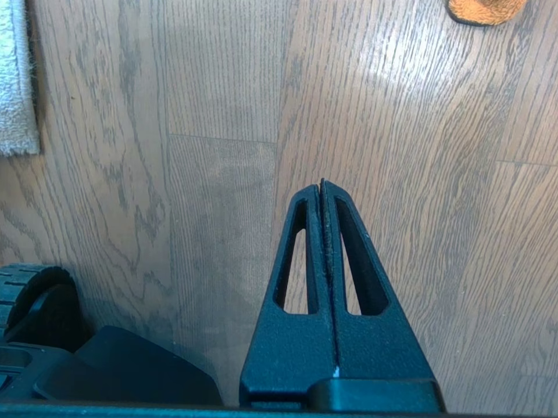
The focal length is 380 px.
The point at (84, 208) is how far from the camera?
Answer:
Roughly 47.1 cm from the viewpoint.
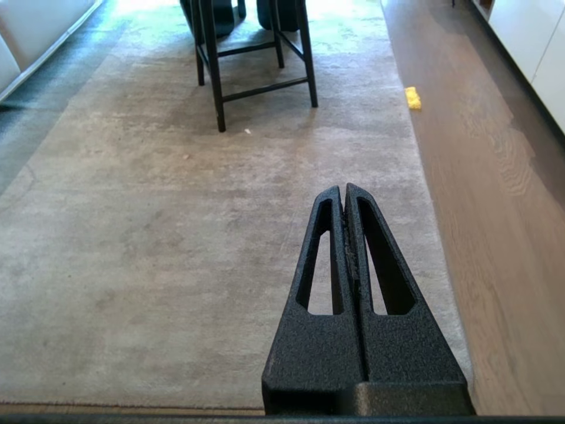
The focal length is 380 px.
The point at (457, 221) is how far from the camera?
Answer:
Roughly 113.1 cm from the viewpoint.
